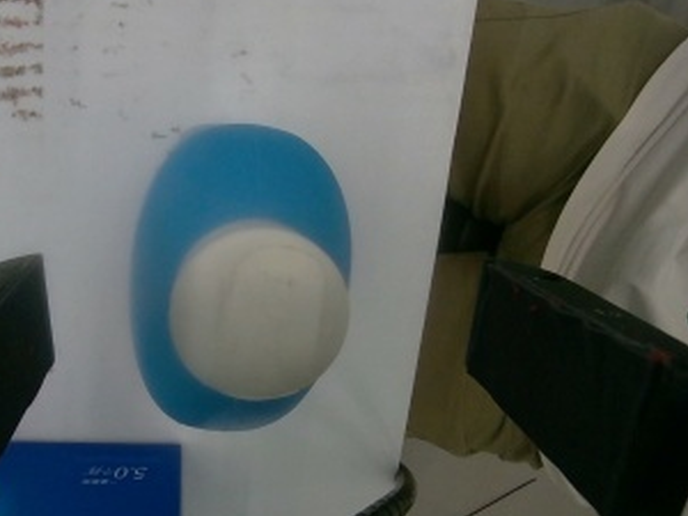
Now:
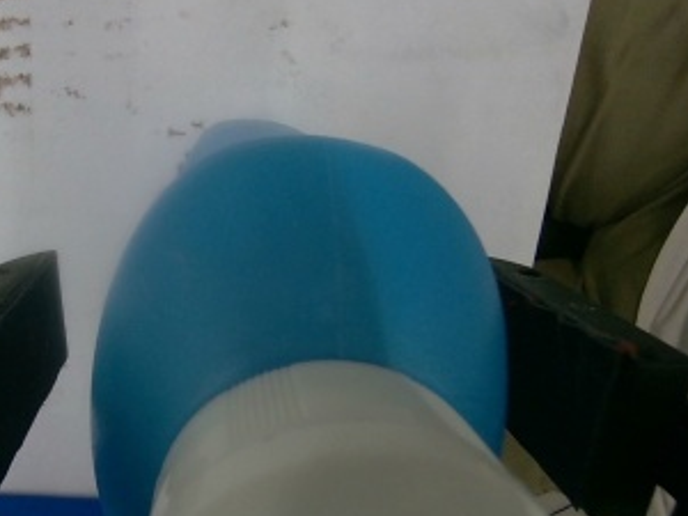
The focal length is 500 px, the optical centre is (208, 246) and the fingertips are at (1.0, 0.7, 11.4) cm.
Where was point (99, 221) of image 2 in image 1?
[95, 208]
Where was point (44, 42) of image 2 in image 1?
[54, 62]
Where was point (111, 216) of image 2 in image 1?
[105, 204]
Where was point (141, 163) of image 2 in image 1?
[130, 160]
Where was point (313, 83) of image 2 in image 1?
[266, 99]
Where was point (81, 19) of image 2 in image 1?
[84, 45]
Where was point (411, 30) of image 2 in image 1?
[340, 60]
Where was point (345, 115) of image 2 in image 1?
[291, 124]
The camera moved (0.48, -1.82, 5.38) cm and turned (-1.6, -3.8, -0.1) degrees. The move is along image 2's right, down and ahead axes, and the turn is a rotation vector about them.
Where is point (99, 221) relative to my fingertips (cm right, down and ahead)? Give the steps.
Same point in image 1: (95, 208)
Lens distortion: small
Without the rotation = (95, 208) rotated by (1.6, 3.8, 0.1) degrees = (129, 194)
Disparity in x = 129 − 99 = 30 px
Pixels from centre = 129 − 208 = -79 px
Depth = (focal length × move right − pixels from centre × move ahead) ÷ disparity = (500 × 0.48 − (-79) × 5.38) ÷ 30 = (240 − (-425.02)) ÷ 30 = 665.02 ÷ 30 = 22.2 cm
Right of the camera = (x − centre x) × depth ÷ focal length = (99 − 208) × 22.2 ÷ 500 = -4.8 cm
Down from the camera = (y − centre y) × depth ÷ focal length = (221 − 246) × 22.2 ÷ 500 = -1.1 cm
From the fingertips = (right, down, depth) − fingertips = (-4.8, -1.1, 22.2) − (1.0, 0.7, 11.4) = (-5.8, -1.8, 10.8) cm
Between the fingers? no
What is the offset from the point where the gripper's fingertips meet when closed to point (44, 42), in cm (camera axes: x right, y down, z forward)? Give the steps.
Same point in image 1: (54, 62)
Lens distortion: small
Without the rotation = (54, 62) rotated by (1.6, 3.8, 0.1) degrees = (89, 49)
Disparity in x = 89 − 44 = 45 px
Pixels from centre = 89 − 208 = -119 px
Depth = (focal length × move right − pixels from centre × move ahead) ÷ disparity = (500 × 0.48 − (-119) × 5.38) ÷ 45 = (240 − (-640.22)) ÷ 45 = 880.22 ÷ 45 = 19.6 cm
Right of the camera = (x − centre x) × depth ÷ focal length = (44 − 208) × 19.6 ÷ 500 = -6.4 cm
Down from the camera = (y − centre y) × depth ÷ focal length = (42 − 246) × 19.6 ÷ 500 = -8.0 cm
From the fingertips = (right, down, depth) − fingertips = (-6.4, -8.0, 19.6) − (1.0, 0.7, 11.4) = (-7.4, -8.7, 8.2) cm
Between the fingers? no
